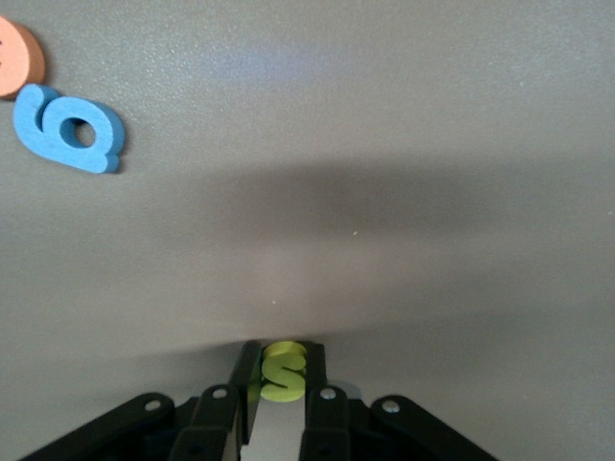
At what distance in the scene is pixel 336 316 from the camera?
0.16 metres

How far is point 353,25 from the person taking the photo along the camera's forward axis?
13.2cm

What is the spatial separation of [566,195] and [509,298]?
0.05 meters

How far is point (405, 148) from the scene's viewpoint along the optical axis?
0.14 meters

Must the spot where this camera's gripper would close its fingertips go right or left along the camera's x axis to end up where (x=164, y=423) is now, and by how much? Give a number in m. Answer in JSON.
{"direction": "left", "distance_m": 0.031}

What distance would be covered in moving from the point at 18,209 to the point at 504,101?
0.623 feet

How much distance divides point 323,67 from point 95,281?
12.2cm

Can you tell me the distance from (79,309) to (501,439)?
200 mm

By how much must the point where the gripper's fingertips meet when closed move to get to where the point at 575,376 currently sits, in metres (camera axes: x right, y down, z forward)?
(0.135, 0.008, 0.008)

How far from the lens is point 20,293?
147 millimetres

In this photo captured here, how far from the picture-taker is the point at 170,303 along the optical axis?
0.15 meters

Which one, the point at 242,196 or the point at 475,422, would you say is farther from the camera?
the point at 475,422

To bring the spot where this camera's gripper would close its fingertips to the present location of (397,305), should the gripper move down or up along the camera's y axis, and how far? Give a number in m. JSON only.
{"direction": "up", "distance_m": 0.028}

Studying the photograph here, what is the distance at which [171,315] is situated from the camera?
0.15 meters

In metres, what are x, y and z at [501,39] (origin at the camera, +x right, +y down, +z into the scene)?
(0.071, -0.071, 0.136)

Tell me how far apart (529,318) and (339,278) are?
0.09m

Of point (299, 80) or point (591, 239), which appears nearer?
point (299, 80)

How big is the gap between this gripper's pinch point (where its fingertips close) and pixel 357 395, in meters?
0.04

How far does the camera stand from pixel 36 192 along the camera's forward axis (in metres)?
0.14

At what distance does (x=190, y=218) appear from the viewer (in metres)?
0.14

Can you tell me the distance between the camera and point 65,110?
12.5 centimetres

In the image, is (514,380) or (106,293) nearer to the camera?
(106,293)

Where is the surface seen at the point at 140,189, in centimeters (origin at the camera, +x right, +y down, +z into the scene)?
(-6.4, -1.6, 14.1)

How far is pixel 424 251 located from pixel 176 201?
10.1 cm

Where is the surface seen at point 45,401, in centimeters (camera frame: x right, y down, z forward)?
(-11.4, 7.3, 15.9)
